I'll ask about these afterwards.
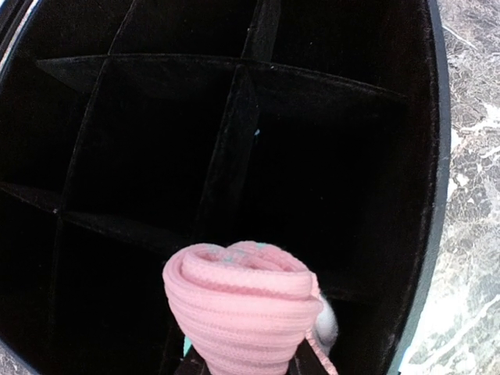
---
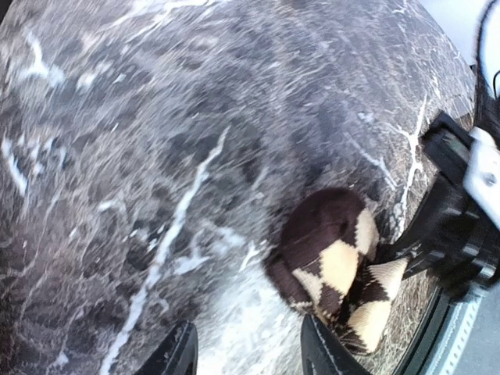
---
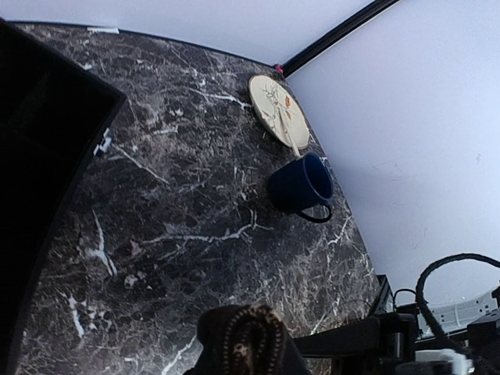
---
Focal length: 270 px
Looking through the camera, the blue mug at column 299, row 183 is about 42.2cm away.
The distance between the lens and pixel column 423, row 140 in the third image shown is 60.1cm.
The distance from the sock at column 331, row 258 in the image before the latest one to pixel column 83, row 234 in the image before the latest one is 14.2cm.
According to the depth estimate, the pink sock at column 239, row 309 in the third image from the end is 6.1cm from the camera.
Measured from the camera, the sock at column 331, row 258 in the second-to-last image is 15.0cm away.
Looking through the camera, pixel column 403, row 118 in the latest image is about 63.0cm away.
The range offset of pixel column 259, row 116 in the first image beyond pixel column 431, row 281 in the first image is 8.6cm.
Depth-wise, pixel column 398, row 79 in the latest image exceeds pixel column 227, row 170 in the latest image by 20.0cm.
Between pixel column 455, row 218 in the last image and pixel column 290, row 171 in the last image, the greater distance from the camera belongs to pixel column 455, row 218 in the last image.
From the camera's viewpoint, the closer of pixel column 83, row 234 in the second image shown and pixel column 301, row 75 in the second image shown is pixel column 83, row 234 in the second image shown.
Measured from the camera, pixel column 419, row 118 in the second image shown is 25.1cm away.
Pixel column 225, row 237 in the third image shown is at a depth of 36.3cm.
